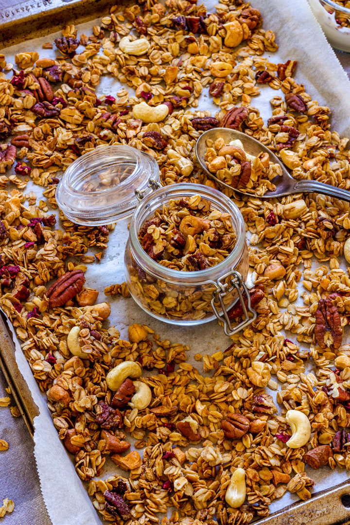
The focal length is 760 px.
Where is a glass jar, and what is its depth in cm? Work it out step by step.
Pixel: (139, 199)
Edges: (81, 158), (243, 326)
Apparent span = √((243 − 81)² + (326 − 158)²) = 233 px
True span ≈ 15.0 cm
Distance = focal length × true span / apparent span = 760 × 15.0 / 233 = 48.9 cm
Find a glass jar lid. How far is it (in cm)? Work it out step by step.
Pixel: (106, 184)
Edges: (60, 207), (155, 161)
Apparent span = √((155 − 60)² + (207 − 161)²) = 106 px
True span ≈ 7.1 cm
Distance = focal length × true span / apparent span = 760 × 7.1 / 106 = 50.9 cm
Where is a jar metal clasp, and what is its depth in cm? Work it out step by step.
Pixel: (229, 289)
Edges: (227, 273), (237, 332)
Apparent span = √((237 − 227)² + (332 − 273)²) = 60 px
True span ≈ 3.6 cm
Distance = focal length × true span / apparent span = 760 × 3.6 / 60 = 45.6 cm
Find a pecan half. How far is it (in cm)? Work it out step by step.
Pixel: (328, 325)
Edges: (324, 299), (330, 347)
Apparent span = √((330 − 324)² + (347 − 299)²) = 48 px
True span ≈ 3.1 cm
Distance = focal length × true span / apparent span = 760 × 3.1 / 48 = 49.1 cm
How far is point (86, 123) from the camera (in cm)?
56.6
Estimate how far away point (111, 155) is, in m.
0.524
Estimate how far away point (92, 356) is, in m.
0.470
